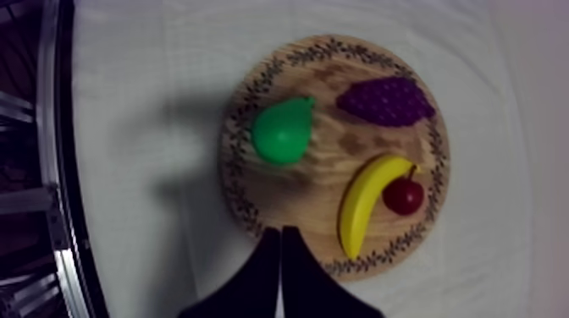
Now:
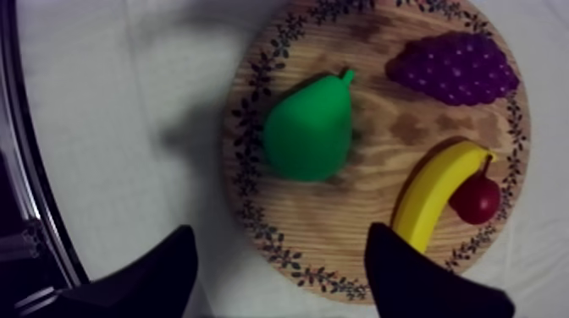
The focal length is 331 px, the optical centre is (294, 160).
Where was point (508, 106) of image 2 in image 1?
[429, 133]
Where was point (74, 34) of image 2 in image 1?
[122, 47]
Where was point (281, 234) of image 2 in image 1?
[256, 210]
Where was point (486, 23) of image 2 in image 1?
[411, 72]
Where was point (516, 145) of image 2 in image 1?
[437, 163]
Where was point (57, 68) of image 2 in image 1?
[104, 68]
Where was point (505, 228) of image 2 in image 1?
[433, 229]
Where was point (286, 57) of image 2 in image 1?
[270, 84]
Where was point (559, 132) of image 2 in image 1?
[478, 158]
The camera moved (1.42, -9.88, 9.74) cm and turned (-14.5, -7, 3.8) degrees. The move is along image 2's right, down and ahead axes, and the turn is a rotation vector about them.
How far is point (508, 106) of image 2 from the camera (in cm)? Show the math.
Match in image 1: (429, 133)
Lens distortion: too large to triangulate
Depth by eye ≈ 27.4 cm
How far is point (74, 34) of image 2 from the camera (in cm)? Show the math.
Match in image 1: (122, 47)
Lens distortion: too large to triangulate
Depth by eye ≈ 22.5 cm
